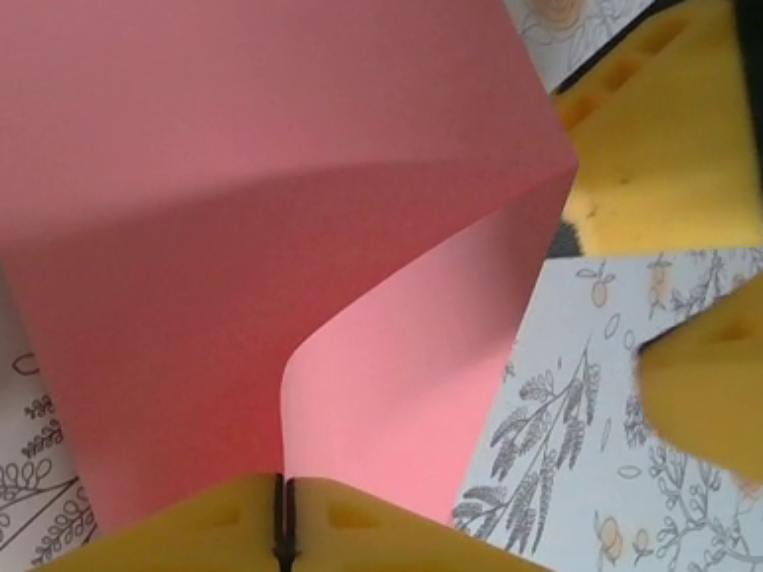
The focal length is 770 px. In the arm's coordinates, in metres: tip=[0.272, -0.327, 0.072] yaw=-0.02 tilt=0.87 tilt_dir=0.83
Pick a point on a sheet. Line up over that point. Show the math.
Sheet: at (202, 111)
Where the gripper would land: (116, 472)
Gap right in the picture: about 0.008 m
Gap up in the picture: about 0.061 m
Picture right, in the arm's axes = (cos(yaw), sin(yaw)) = (cos(-0.02), sin(-0.02)) = (1.000, -0.020)
Picture up, in the arm's axes = (-sin(yaw), cos(yaw)) = (0.020, 1.000)
Move = gap right * picture right + gap up * picture up = 0.008 * (1.000, -0.020) + 0.061 * (0.020, 1.000) = (0.009, 0.061) m
Goal = tip + move = (0.272, -0.327) + (0.009, 0.061) = (0.281, -0.266) m
Length of the move = sqrt(0.009^2 + 0.061^2) = 0.062 m
Lined up to begin with (within 0.02 m)? 0.062 >= 0.02, so no
